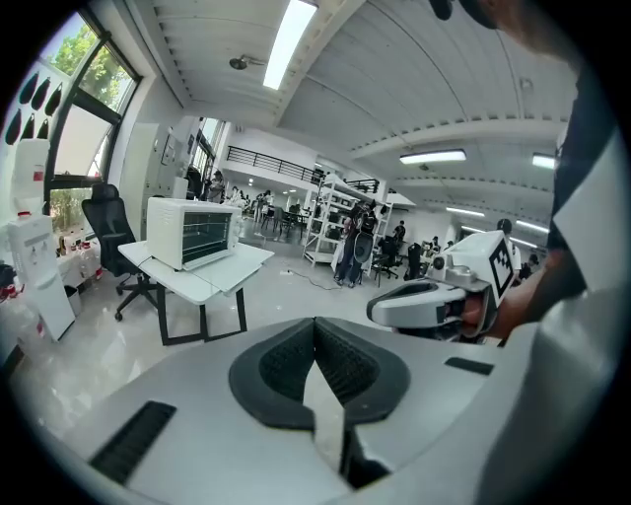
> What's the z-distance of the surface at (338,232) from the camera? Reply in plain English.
The range from the camera to the surface at (338,232) is 3.56 meters.
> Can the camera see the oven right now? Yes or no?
Yes.
